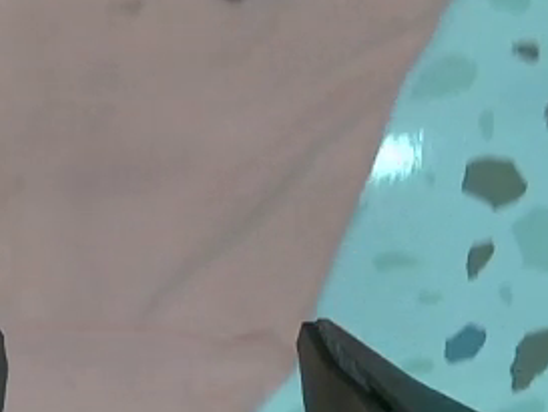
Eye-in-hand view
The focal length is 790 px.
Question: Range to pixel x=342, y=260, in cm? No need to be exact.
Answer: 27 cm, roughly.

Question: From the camera, how far is pixel x=326, y=218, in cm? No need to be exact.
Answer: Around 26 cm.

Question: What is the distance between pixel x=490, y=203 and pixel x=165, y=165, measured point to point, in cm? No need to be exact.
Answer: Roughly 11 cm.

Question: Determine the distance from pixel x=484, y=394 to pixel x=332, y=165. I need it in cm. No need to be exact.
Answer: 10 cm or so.

Question: I'd like the distance from the camera to pixel x=490, y=203. I need it in cm. No need to be exact.
Answer: 27 cm.

Question: Given 10 cm, is pixel x=484, y=394 nearer the camera than that? Reply YES or NO.
Answer: NO

